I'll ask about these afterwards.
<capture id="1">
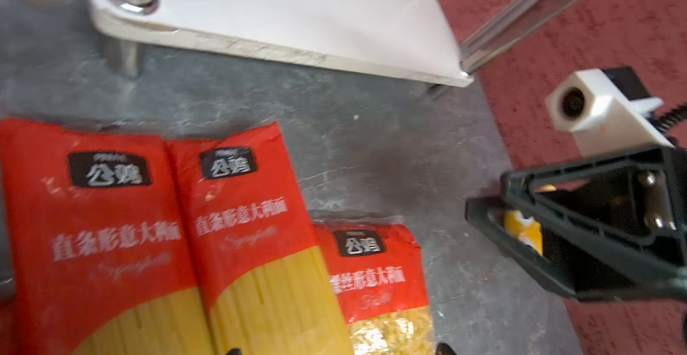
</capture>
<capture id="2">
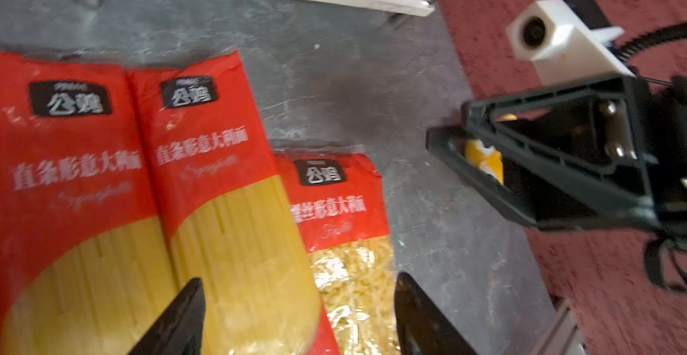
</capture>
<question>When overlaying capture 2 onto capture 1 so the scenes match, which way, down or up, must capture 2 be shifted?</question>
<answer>down</answer>
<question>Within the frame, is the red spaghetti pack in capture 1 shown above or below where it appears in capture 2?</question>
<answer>below</answer>
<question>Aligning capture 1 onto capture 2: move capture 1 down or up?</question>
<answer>up</answer>
